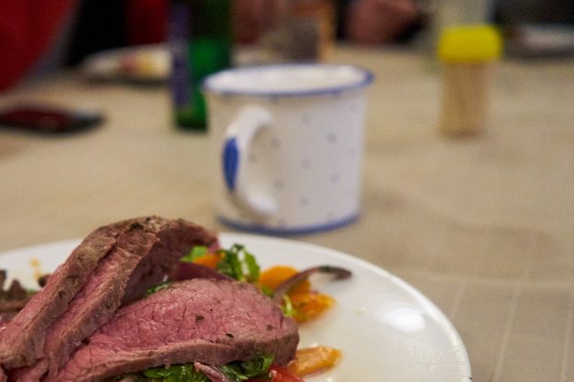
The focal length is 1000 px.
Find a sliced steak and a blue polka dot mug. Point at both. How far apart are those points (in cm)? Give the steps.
Sliced steak: at (167, 341), depth ≈ 36.6 cm
Blue polka dot mug: at (287, 144), depth ≈ 53.7 cm
Gap across the image ≈ 11.4 cm
Depth gap = 53.7 - 36.6 = 17.1 cm
Straight-line distance = √(gap across the image² + depth gap²) = √(11.4² + 17.1²) = 20.6 cm
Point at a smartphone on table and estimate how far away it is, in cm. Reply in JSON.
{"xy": [44, 119], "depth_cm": 83.0}
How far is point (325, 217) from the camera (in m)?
0.56
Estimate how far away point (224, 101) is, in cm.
54.7
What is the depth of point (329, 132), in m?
0.54
